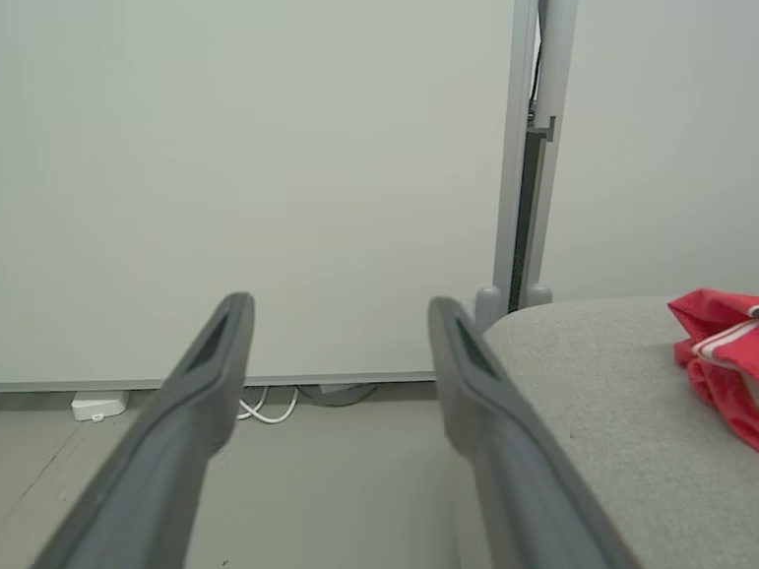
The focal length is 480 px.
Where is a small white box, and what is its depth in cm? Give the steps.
Position in the image: (94, 405)
Edge pixels: (72, 406), (125, 406)
Size in pixels = 125 - 72 = 53 px
Physical size ~ 9.7 cm
Distance = focal length * physical size / size in pixels = 480 * 9.7 / 53 = 87.8 cm
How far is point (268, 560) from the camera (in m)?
0.630
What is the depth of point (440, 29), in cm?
61.8
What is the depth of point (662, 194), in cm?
69.8
